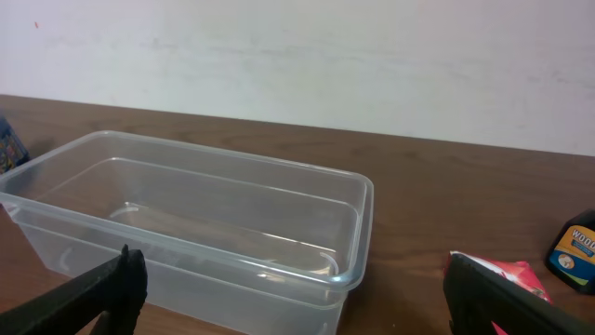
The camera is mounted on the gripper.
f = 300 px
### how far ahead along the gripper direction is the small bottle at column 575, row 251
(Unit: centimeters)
The approach-axis offset between the TCP and the small bottle at column 575, row 251 is 15.9 cm.

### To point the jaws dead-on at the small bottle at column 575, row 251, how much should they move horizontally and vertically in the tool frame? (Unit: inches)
In the end effector's frame, pointing the fingers straight at the small bottle at column 575, row 251 calls for a shift of 10.6 in right and 4.9 in down.

